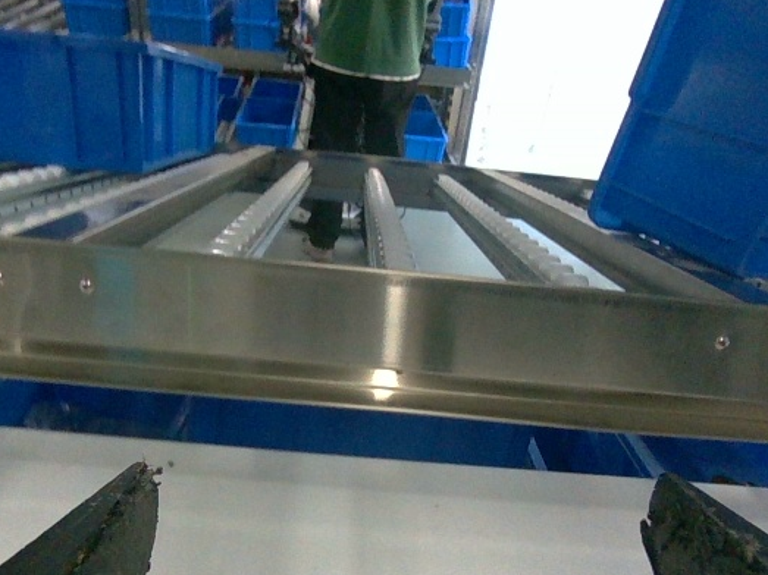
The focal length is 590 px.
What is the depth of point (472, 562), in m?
0.403
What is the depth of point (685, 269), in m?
0.490
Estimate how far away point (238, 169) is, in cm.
92.9
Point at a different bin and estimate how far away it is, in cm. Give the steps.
Pixel: (74, 101)
Endpoints: (49, 163), (60, 37)
Apparent span = √((60 − 49)² + (163 − 37)²) = 126 px
Actual span ≈ 17.3 cm
Distance = focal length × actual span / apparent span = 590 × 17.3 / 126 = 81.0 cm
